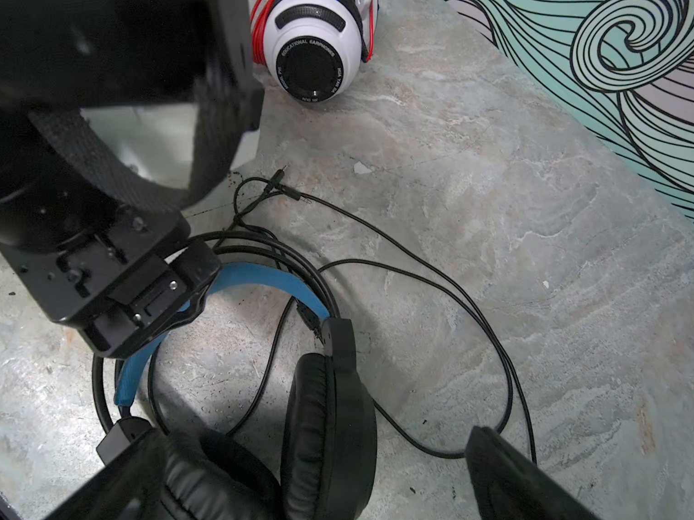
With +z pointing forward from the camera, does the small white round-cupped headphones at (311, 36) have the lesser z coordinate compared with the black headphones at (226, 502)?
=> no
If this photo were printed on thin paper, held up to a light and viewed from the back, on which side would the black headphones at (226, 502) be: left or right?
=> right
